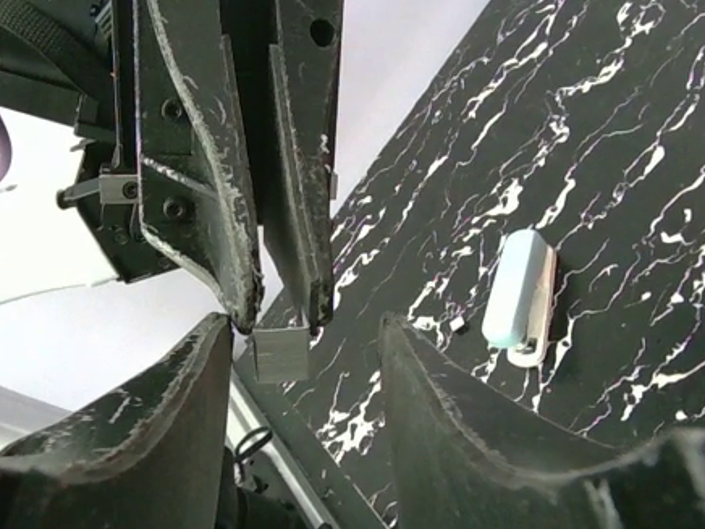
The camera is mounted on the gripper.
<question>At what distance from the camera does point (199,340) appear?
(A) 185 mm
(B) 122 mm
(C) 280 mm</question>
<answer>B</answer>
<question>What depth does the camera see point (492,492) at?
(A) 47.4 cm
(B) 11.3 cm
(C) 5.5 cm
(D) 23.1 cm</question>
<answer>C</answer>
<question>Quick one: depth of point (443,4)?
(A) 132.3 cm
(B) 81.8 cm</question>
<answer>B</answer>
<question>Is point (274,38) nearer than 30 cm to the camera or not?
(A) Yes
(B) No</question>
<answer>A</answer>
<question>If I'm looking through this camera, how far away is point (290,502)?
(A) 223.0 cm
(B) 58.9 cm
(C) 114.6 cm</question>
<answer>B</answer>
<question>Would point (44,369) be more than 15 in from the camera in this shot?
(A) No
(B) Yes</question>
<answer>B</answer>
